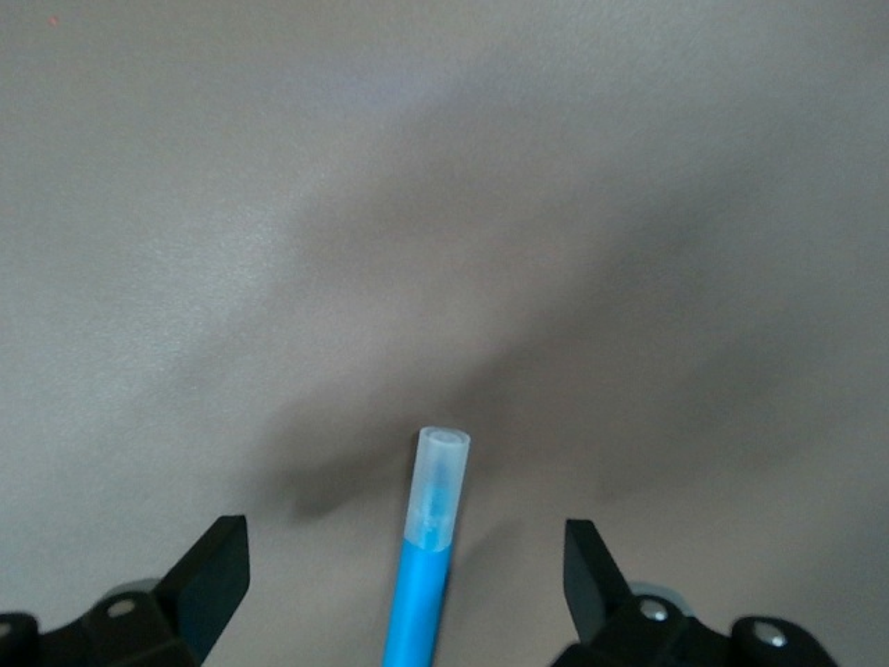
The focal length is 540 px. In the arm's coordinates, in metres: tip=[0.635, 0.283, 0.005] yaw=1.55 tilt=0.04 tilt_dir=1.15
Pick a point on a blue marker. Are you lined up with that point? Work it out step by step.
Blue marker: pixel (428, 557)
Spot straight below the gripper: (412, 526)
Gap right in the image ≈ 0.005 m
Gap up in the image ≈ -0.010 m
Image right, in the arm's axes = (cos(yaw), sin(yaw)) = (cos(1.55), sin(1.55)) = (0.021, 1.000)
Image up, in the arm's axes = (-sin(yaw), cos(yaw)) = (-1.000, 0.021)
Move = gap right × image right + gap up × image up = 0.005 × (0.021, 1.000) + (-0.010) × (-1.000, 0.021) = (0.010, 0.005) m
Goal = tip + move = (0.635, 0.283) + (0.010, 0.005) = (0.645, 0.288) m
Length of the move = √(0.010² + 0.005²) = 0.011 m
Lined up (within 0.02 m)? 0.011 < 0.02, so yes
